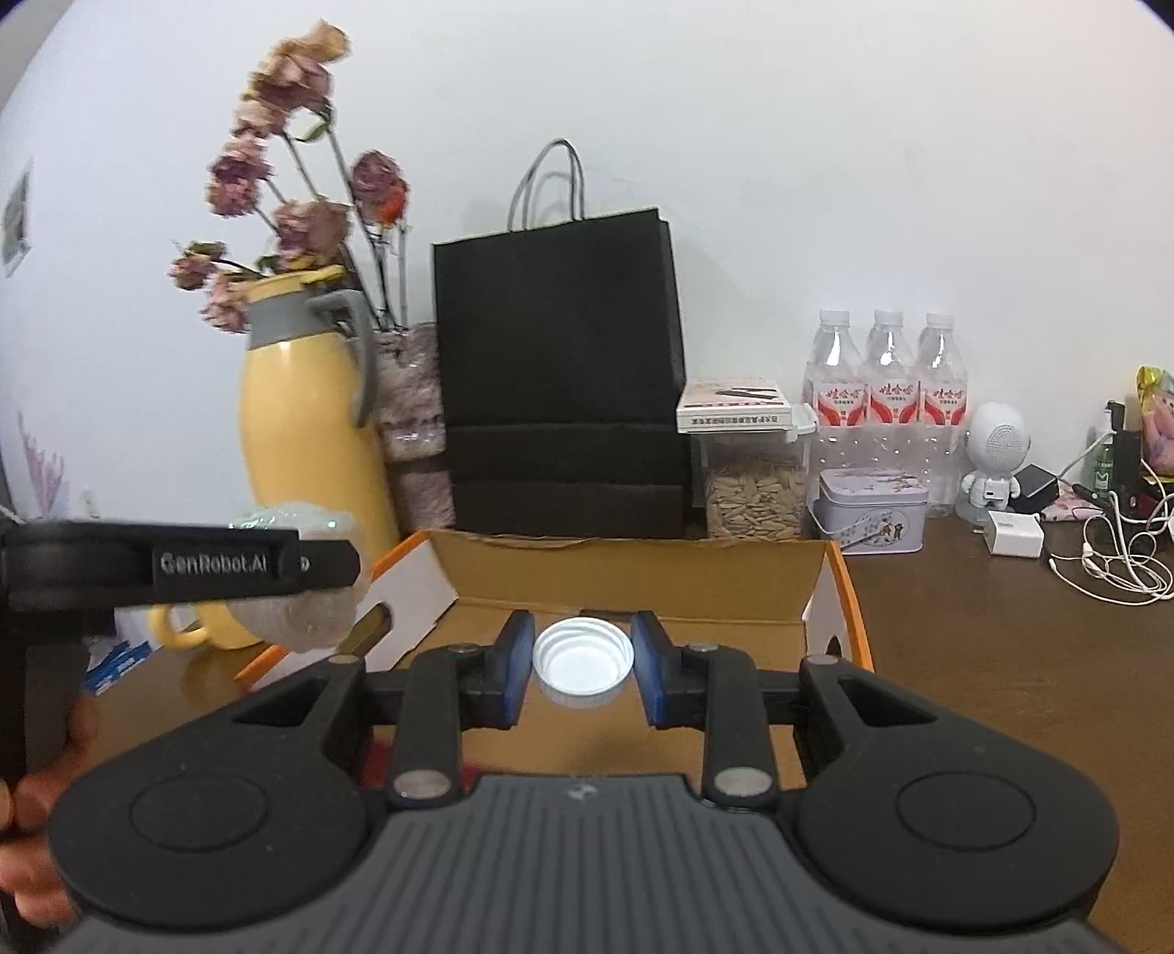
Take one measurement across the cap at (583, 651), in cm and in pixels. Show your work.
True size ≈ 2.2 cm
Edge pixels: (578, 709), (587, 617)
Size in pixels = √((587 - 578)² + (709 - 617)²) = 92 px
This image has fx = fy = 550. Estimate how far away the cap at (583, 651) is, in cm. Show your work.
Distance = focal length × true size / size in pixels = 550 × 2.2 / 92 = 13.2 cm
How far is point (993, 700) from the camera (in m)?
0.266
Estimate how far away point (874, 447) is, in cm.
52.8
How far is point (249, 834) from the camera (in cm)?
4.0
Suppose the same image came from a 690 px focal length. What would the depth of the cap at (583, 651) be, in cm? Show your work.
Distance = focal length × true size / size in pixels = 690 × 2.2 / 92 = 16.5 cm
